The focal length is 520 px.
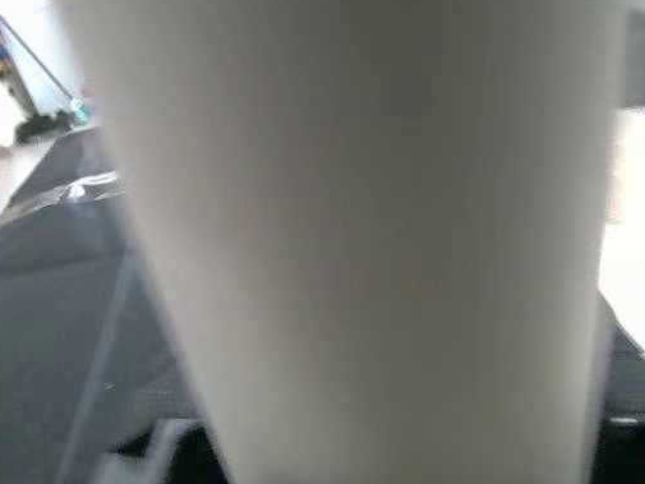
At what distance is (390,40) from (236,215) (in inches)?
0.72

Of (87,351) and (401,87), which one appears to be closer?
(401,87)

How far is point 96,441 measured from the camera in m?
0.257

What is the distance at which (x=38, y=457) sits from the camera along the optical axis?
0.837ft

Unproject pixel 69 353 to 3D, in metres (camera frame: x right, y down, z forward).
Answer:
(-0.150, 0.066, 0.316)

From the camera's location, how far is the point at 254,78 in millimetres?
36

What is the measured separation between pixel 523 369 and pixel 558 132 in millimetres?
24

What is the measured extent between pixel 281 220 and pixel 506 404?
30 mm

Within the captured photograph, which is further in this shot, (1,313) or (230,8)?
(1,313)

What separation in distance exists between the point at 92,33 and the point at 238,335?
2.9 centimetres

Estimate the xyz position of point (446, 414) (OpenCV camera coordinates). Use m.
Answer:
(0.012, 0.017, 0.052)

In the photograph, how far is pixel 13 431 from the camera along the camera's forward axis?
27.1 cm

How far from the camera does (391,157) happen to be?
1.48 inches

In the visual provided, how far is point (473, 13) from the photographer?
0.112 feet

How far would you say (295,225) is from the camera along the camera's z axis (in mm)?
41

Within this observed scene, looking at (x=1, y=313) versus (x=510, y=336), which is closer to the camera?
(x=510, y=336)

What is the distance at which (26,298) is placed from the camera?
1.225 feet

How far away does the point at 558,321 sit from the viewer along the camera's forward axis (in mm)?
49

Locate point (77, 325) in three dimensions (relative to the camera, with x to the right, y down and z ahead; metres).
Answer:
(-0.156, 0.053, 0.337)

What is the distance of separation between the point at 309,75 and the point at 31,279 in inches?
16.52
